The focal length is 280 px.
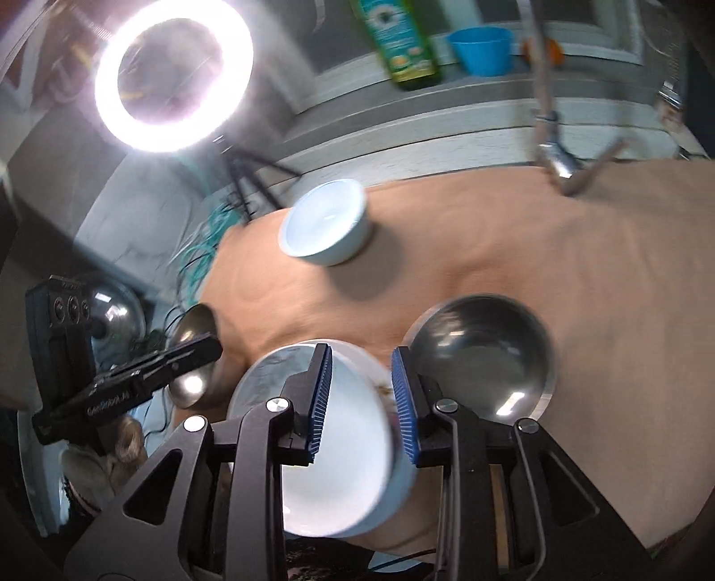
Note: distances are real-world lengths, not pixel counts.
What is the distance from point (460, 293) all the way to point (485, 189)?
13.7 cm

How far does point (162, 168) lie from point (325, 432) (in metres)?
0.74

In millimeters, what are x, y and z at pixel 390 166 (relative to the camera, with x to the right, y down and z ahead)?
(54, -199, 436)

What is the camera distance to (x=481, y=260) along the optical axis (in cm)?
25.6

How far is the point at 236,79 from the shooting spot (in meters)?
0.29

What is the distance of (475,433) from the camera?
0.06 meters

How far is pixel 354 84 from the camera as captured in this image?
0.45 metres

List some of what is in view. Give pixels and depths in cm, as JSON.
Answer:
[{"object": "tilted white bowl", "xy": [331, 443], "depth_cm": 24.1}, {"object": "metal bowl", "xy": [487, 353], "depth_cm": 20.2}]

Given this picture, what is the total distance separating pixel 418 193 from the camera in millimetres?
333

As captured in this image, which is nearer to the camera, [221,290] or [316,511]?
[316,511]

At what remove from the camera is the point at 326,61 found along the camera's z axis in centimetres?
42.0

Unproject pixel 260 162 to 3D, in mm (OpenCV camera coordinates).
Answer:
(-182, -224, 456)

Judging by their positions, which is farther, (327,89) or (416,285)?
(327,89)

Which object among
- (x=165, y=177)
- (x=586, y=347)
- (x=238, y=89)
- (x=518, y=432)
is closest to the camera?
(x=518, y=432)

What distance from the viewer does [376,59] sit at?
397 millimetres

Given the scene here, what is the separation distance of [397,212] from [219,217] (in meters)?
0.47

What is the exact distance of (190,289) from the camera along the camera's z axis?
0.57 meters

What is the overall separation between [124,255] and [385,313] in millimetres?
622
